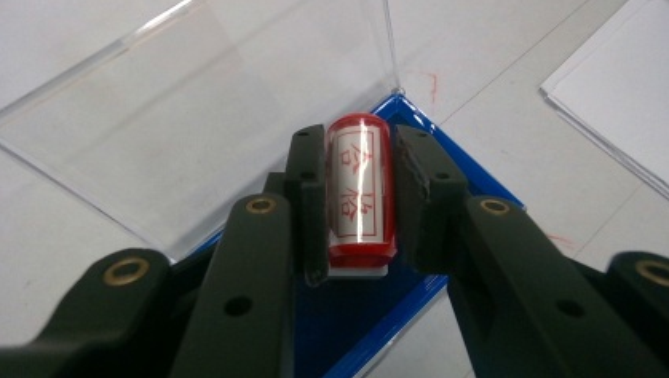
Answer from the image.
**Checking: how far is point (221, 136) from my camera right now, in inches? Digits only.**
7.5

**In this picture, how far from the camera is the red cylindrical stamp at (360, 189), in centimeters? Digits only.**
10.4

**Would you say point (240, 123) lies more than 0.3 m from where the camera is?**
no

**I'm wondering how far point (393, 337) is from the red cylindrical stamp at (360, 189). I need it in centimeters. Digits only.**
7.4

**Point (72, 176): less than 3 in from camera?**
no

